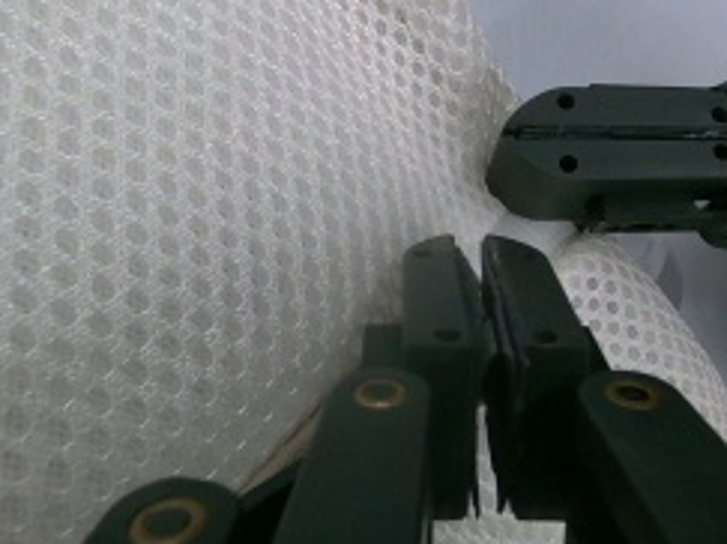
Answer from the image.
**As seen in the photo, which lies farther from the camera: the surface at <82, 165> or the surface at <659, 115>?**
The surface at <659, 115>.

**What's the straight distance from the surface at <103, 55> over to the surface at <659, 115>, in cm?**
8.9 centimeters.

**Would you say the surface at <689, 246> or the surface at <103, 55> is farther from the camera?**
The surface at <689, 246>.

